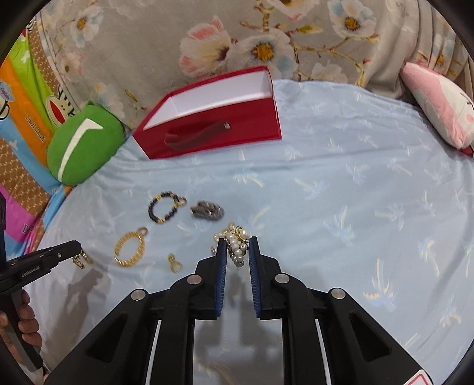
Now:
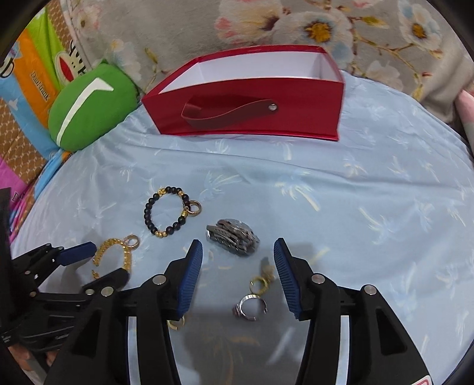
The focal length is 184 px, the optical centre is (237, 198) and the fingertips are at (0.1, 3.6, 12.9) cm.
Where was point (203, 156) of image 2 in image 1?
[184, 169]
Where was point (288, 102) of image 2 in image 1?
[238, 120]
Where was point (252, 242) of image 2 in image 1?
[219, 212]
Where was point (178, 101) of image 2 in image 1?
[160, 133]
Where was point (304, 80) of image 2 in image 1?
[246, 102]
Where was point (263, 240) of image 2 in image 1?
[226, 210]
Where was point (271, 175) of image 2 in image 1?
[230, 171]
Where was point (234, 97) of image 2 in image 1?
[200, 123]
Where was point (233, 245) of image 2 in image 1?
[208, 215]
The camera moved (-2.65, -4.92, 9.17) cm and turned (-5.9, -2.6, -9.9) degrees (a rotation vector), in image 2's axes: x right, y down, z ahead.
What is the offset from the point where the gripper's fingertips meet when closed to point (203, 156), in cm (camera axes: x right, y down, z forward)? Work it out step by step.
In image 1: (184, 169)
Lens distortion: too large to triangulate
Estimated depth ≈ 24.3 cm
Right of the camera ≈ -4.7 cm
Down from the camera ≈ -5.8 cm
Offset = (right, down, depth) − fingertips = (-4.7, -5.8, 24.3) − (0.1, 3.6, 12.9) = (-4.8, -9.4, 11.4) cm
Between the fingers? no
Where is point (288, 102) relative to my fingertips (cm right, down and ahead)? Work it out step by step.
In image 1: (238, 120)
Lens distortion: too large to triangulate
Estimated depth ≈ 21.6 cm
Right of the camera ≈ 6.7 cm
Down from the camera ≈ -12.9 cm
Offset = (right, down, depth) − fingertips = (6.7, -12.9, 21.6) − (0.1, 3.6, 12.9) = (6.6, -16.5, 8.7) cm
Between the fingers? no
